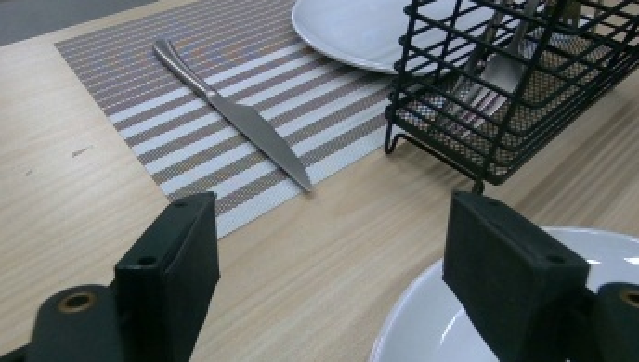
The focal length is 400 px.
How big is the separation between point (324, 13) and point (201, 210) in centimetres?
35.5

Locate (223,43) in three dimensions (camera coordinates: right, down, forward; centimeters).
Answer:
(-8.9, -12.7, 37.3)

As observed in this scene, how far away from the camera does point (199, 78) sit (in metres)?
0.32

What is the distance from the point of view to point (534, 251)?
2.89 inches

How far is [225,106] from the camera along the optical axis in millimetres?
295

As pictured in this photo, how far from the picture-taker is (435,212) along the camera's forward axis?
0.768 feet

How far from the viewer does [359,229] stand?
0.23 meters

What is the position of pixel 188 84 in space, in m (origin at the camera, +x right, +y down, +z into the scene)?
(-0.105, -0.077, 0.320)

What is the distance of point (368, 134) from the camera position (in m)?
0.28

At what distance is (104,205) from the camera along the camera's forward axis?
0.765 ft

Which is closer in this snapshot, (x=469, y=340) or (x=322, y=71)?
(x=469, y=340)

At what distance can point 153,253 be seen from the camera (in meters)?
0.07

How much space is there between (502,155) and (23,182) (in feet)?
0.96

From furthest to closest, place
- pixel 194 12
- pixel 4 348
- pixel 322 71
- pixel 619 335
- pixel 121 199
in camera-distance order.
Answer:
pixel 194 12 → pixel 322 71 → pixel 121 199 → pixel 4 348 → pixel 619 335

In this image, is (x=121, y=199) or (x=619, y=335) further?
(x=121, y=199)

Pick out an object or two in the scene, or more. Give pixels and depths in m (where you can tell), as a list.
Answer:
- knife (234, 112): 0.290 m
- basket (543, 73)

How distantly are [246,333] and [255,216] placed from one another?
69 millimetres

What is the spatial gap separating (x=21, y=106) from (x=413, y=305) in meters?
0.32
